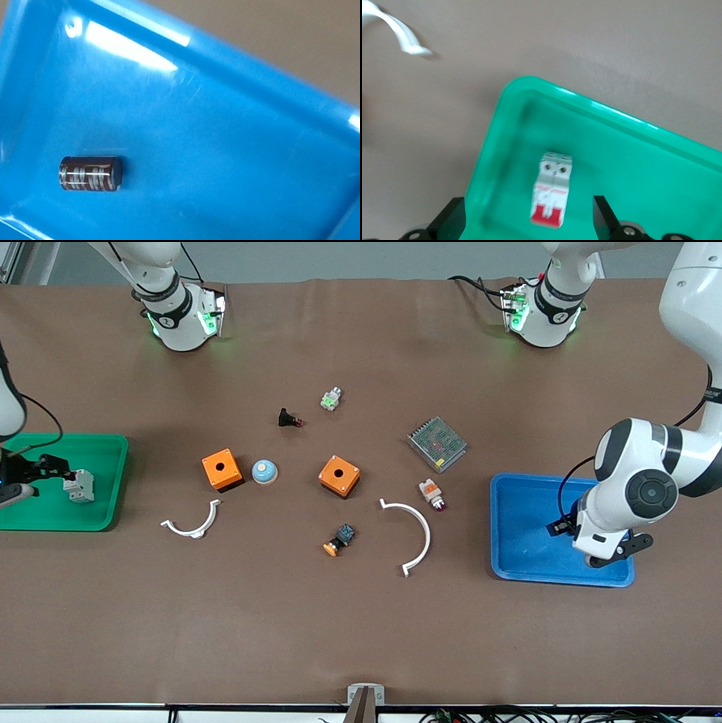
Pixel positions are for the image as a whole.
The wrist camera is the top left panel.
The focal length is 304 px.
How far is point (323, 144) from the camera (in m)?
0.234
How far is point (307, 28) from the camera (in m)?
0.220
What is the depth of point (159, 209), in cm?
27.0
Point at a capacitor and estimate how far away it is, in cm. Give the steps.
Pixel: (90, 175)
Edge pixels: (59, 173), (122, 173)
Apparent span = 122 − 59 = 63 px
Physical span ≈ 5.1 cm
Distance = focal length × physical span / apparent span = 304 × 5.1 / 63 = 24.6 cm
